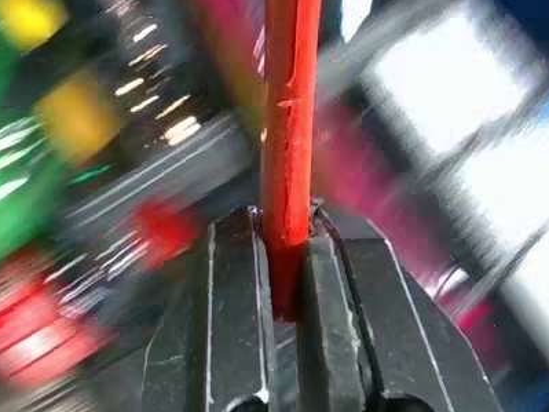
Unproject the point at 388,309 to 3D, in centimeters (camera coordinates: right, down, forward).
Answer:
(1.4, 1.3, 6.9)

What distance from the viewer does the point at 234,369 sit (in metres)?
0.06

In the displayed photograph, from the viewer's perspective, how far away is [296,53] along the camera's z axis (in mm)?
70

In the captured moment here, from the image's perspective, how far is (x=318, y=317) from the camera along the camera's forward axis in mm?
69

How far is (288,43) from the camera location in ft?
0.23

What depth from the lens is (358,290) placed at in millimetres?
71

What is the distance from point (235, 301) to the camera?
6.9cm

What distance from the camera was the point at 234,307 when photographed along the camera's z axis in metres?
0.07

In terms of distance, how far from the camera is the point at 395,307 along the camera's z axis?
69mm

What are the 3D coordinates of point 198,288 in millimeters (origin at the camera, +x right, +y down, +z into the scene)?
(-10, 11, 72)

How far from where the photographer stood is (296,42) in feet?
0.23

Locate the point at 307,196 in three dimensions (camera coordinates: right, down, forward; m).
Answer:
(0.005, -0.001, 0.079)

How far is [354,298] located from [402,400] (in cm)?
1.5
